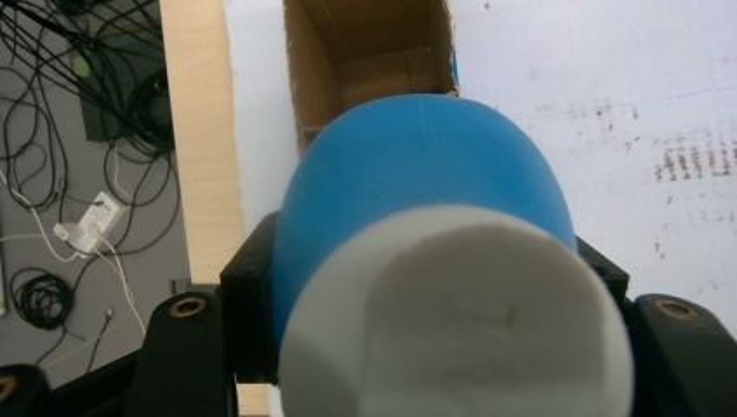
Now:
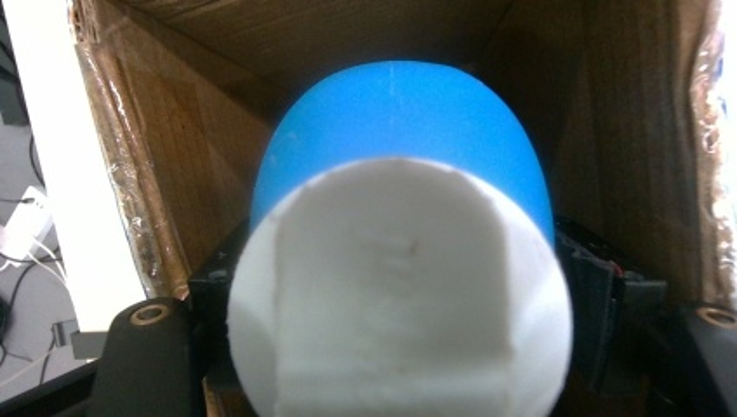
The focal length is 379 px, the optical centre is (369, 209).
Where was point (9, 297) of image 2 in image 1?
[73, 285]
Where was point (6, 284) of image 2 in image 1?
[72, 273]
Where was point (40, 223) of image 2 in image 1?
[106, 222]
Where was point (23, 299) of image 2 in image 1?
[84, 287]
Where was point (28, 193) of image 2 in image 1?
[99, 197]
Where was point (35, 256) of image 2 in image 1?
[99, 250]
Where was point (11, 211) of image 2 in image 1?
[84, 210]
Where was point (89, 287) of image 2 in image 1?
[202, 254]
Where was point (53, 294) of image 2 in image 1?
[109, 284]
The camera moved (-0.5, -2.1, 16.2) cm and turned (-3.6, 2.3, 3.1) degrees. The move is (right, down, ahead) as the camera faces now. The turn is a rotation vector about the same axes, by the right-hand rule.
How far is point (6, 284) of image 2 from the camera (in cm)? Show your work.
Match in image 1: (72, 273)
Lens distortion: small
Corrected for the turn = (72, 273) rotated by (3.6, -2.3, -3.1) degrees = (53, 267)
Parallax in x = 53 − 6 = 47 px
Pixels from centre = 53 − 369 = -316 px
Depth = (focal length × move right − pixels from centre × move ahead) ÷ parallax = (379 × (-0.5) − (-316) × 16.2) ÷ 47 = (-189.5 − (-5119.2)) ÷ 47 = 4929.7 ÷ 47 = 104.9 cm
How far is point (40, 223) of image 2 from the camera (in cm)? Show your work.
Match in image 1: (106, 222)
Lens distortion: small
Corrected for the turn = (106, 222) rotated by (3.6, -2.3, -3.1) degrees = (84, 213)
Parallax in x = 84 − 40 = 44 px
Pixels from centre = 84 − 369 = -285 px
Depth = (focal length × move right − pixels from centre × move ahead) ÷ parallax = (379 × (-0.5) − (-285) × 16.2) ÷ 44 = (-189.5 − (-4617)) ÷ 44 = 4427.5 ÷ 44 = 100.6 cm
